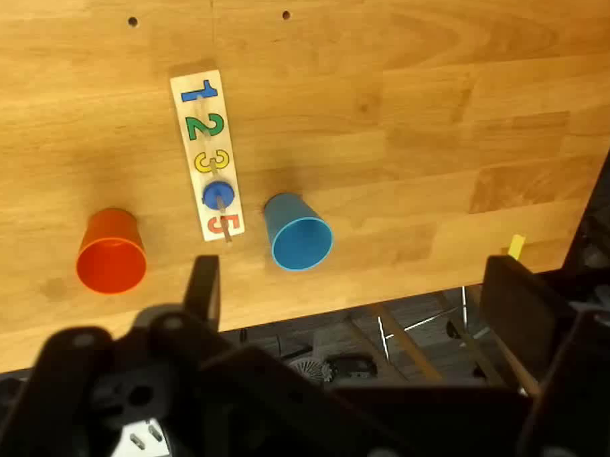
Is the orange cup located at [112, 255] on the right-hand or left-hand side of the blue cup located at [305, 250] in this picture?
A) left
B) right
A)

Identify the direction, left or right, in which the wooden number board located at [198, 89] must move to be horizontally centred in the picture.
A) left
B) right
B)

Measured from the camera's view, what's the offset of the blue cup located at [305, 250] from the blue disc located at [219, 188] in left/right, up/down and forward/back?
A) left: 11 cm; up: 8 cm; forward: 2 cm
B) right: 11 cm; down: 8 cm; forward: 2 cm
C) left: 11 cm; down: 8 cm; forward: 2 cm
D) right: 11 cm; up: 8 cm; forward: 2 cm
B)

Does the blue cup located at [305, 250] measure under 5 cm across?
A) Yes
B) No
B)

Is the wooden number board located at [198, 89] more than 13 cm wide from edge to edge?
A) No
B) Yes
A)

